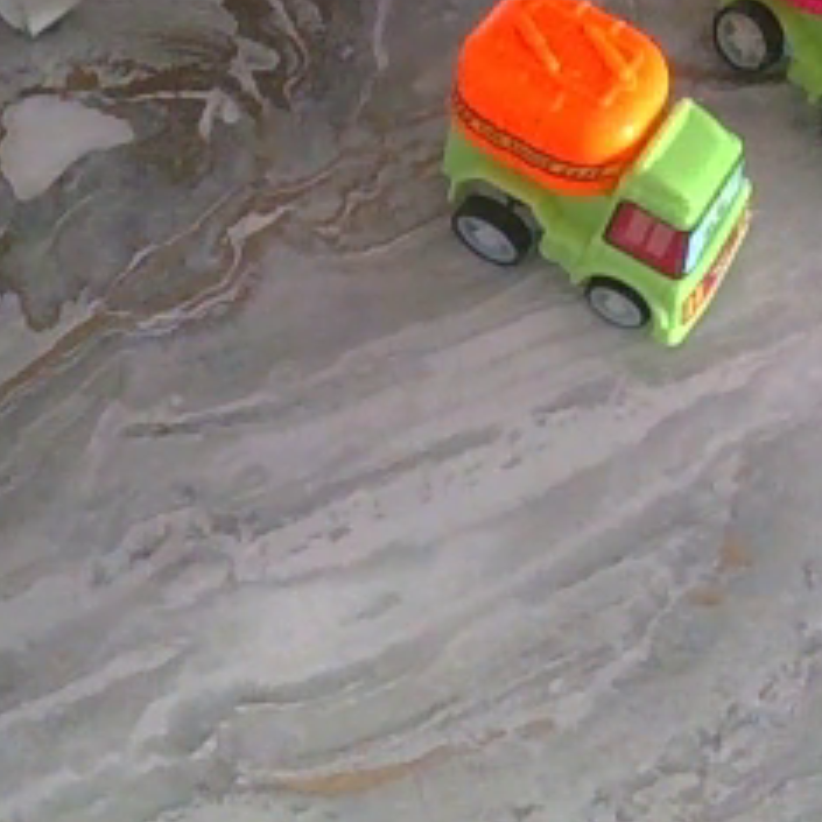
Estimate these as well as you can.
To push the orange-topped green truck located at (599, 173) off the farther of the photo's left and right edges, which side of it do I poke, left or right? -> right
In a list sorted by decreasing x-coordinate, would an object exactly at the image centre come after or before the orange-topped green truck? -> after
